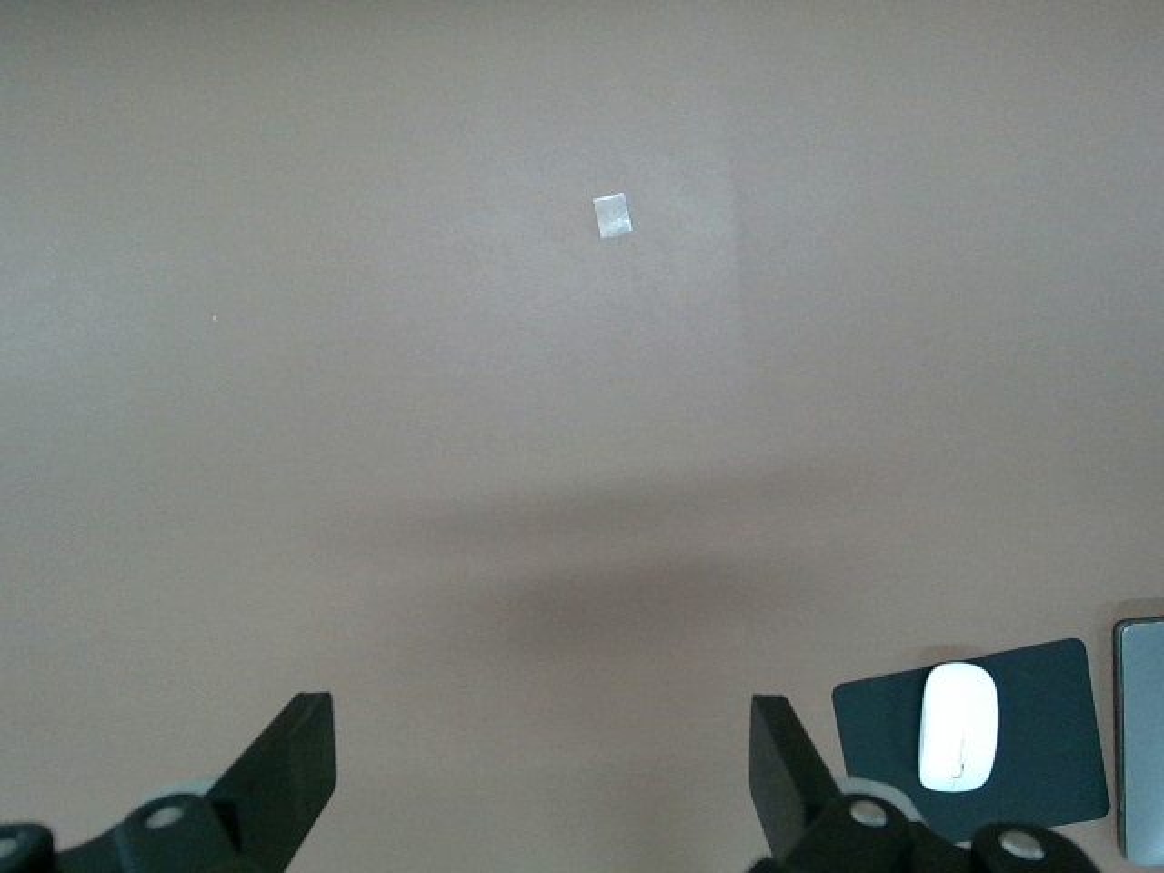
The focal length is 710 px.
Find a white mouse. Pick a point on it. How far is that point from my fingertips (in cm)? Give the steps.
Where the fingertips would meet: at (543, 711), depth ~ 16.4 cm
White mouse: at (959, 704), depth ~ 55.6 cm
Ahead = object depth - fingertip depth = 55.6 - 16.4 = 39.2 cm
Right of the fingertips ~ 30.6 cm
Down from the fingertips ~ 14.5 cm
Distance = sqrt(ahead**2 + right**2 + down**2) = sqrt(39.2**2 + 30.6**2 + 14.5**2) = 51.8 cm
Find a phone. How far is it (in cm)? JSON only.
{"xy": [1137, 644], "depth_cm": 54.7}
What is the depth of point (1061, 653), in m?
0.56
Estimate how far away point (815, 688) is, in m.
0.58
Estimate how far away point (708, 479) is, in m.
0.56
